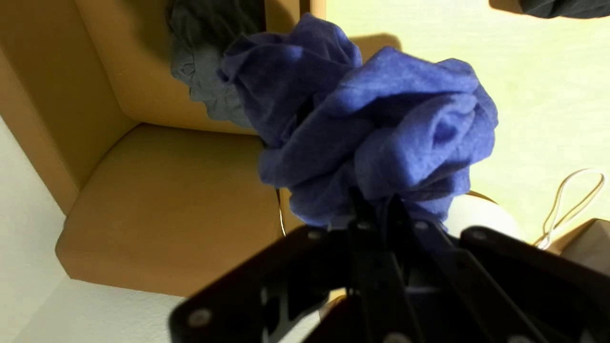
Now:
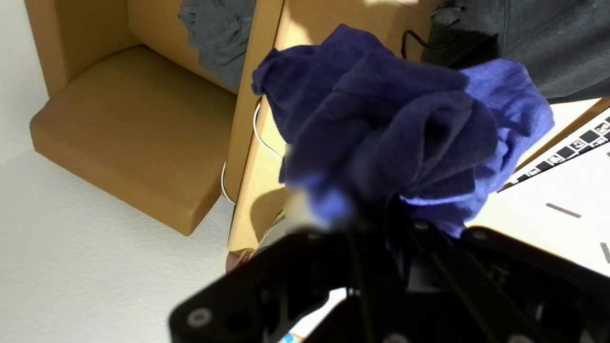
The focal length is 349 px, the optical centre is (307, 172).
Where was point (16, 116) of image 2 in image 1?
[38, 248]
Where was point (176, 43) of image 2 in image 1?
[176, 107]
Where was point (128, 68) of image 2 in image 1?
[136, 153]
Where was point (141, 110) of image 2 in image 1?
[167, 191]
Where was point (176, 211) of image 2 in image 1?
hidden
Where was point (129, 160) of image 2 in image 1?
[176, 250]
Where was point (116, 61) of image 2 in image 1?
[121, 150]
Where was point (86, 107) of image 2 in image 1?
[109, 210]
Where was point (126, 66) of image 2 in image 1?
[134, 152]
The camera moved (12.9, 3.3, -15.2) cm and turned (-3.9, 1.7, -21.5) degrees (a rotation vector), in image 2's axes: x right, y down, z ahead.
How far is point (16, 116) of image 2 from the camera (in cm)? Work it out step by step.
In image 1: (38, 248)
Lens distortion: small
With the camera's turn undone = (38, 248) rotated by (3.9, -1.7, 21.5) degrees = (17, 118)
Shift in y = 118 - 116 = 2 px, too small to triangulate
Estimated depth ~ 107.2 cm
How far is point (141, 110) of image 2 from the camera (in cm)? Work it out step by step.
In image 1: (167, 191)
Lens distortion: small
With the camera's turn undone = (167, 191) rotated by (3.9, -1.7, 21.5) degrees = (162, 112)
Shift in x = 162 - 141 = 21 px
Pixels from centre = 162 - 307 = -145 px
Depth = (focal length * move right - pixels from centre * move ahead) / shift = (349 * 12.9 - (-145) * (-15.2)) / 21 = (4502.1 - 2204) / 21 = 2298.1 / 21 = 109.4 cm
